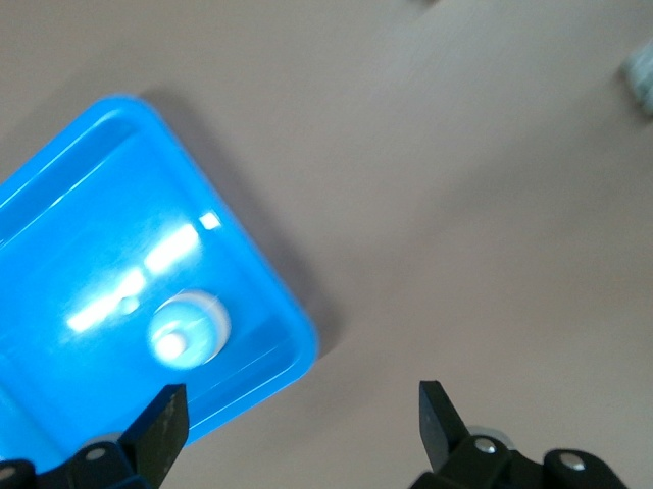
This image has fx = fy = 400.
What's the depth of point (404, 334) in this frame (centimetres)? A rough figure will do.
33

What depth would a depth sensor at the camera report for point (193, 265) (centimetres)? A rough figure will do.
33

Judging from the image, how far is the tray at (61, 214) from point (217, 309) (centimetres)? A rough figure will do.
16

